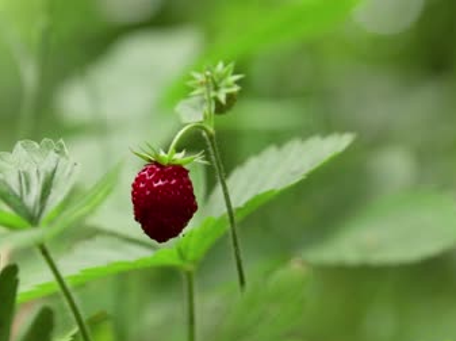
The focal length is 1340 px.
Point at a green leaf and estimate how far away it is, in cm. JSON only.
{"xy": [203, 234], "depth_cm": 25.7}
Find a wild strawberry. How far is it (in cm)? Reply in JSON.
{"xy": [163, 200], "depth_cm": 23.9}
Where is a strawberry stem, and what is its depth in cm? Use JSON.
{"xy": [222, 173], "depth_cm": 23.9}
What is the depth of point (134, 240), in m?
0.281
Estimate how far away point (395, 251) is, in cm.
34.8
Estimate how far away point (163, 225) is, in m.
0.241
